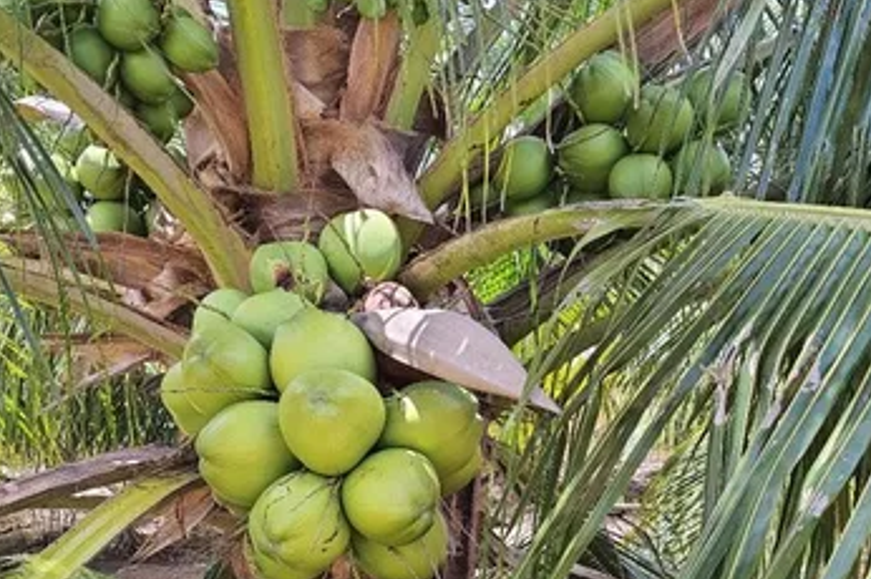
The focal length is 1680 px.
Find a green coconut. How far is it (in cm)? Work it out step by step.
Pixel: (215, 376)
Edge pixels: (169, 411), (260, 346)
Size in pixels = √((260 − 169)² + (411 − 346)²) = 112 px
Actual size ≈ 19.7 cm
Distance from the camera = focal length × actual size ÷ size in pixels = 1680 × 19.7 ÷ 112 = 295.5 cm
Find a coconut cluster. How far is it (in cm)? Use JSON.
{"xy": [320, 419], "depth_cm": 280.1}
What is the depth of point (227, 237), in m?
3.507
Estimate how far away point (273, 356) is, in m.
2.953
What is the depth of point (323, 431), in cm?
281.3
